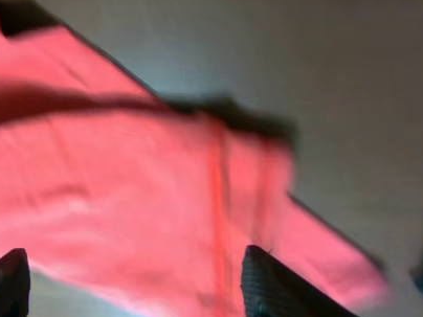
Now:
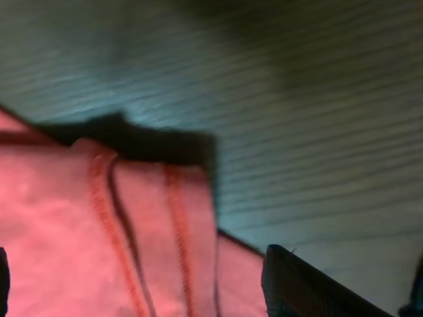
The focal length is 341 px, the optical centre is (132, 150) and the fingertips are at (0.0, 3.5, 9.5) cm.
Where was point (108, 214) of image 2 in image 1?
[212, 169]
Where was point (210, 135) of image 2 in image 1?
[294, 120]
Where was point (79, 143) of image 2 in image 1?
[195, 114]
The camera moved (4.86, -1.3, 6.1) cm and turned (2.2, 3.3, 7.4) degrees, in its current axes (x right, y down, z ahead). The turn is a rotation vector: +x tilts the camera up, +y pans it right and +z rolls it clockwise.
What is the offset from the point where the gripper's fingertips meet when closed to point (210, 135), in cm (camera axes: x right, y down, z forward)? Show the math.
In image 1: (294, 120)
Lens distortion: small
Without the rotation = (294, 120) rotated by (-2.2, -3.3, -7.4) degrees = (266, 115)
Disparity in x = 266 - 210 = 56 px
Pixels from centre = 266 - 132 = 134 px
Depth = (focal length * move right - pixels from centre * move ahead) / disparity = (341 * 4.86 - 134 * 6.1) / 56 = (1657.26 - 817.4) / 56 = 839.86 / 56 = 15.0 cm
Right of the camera = (x - centre x) * depth / focal length = (210 - 132) * 15.0 / 341 = 3.4 cm
Down from the camera = (y - centre y) * depth / focal length = (135 - 150) * 15.0 / 341 = -0.7 cm
Offset = (right, down, depth) - fingertips = (3.4, -0.7, 15.0) - (0.0, 3.5, 9.5) = (3.4, -4.2, 5.5) cm
Would the fingertips close on that exact spot? no
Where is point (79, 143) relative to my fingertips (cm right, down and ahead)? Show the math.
In image 1: (195, 114)
Lens distortion: small
Without the rotation = (195, 114) rotated by (-2.2, -3.3, -7.4) degrees = (170, 121)
Disparity in x = 170 - 79 = 91 px
Pixels from centre = 170 - 132 = 38 px
Depth = (focal length * move right - pixels from centre * move ahead) / disparity = (341 * 4.86 - 38 * 6.1) / 91 = (1657.26 - 231.8) / 91 = 1425.46 / 91 = 15.7 cm
Right of the camera = (x - centre x) * depth / focal length = (79 - 132) * 15.7 / 341 = -2.4 cm
Down from the camera = (y - centre y) * depth / focal length = (143 - 150) * 15.7 / 341 = -0.3 cm
Offset = (right, down, depth) - fingertips = (-2.4, -0.3, 15.7) - (0.0, 3.5, 9.5) = (-2.4, -3.8, 6.2) cm
Would the fingertips close on that exact spot? no
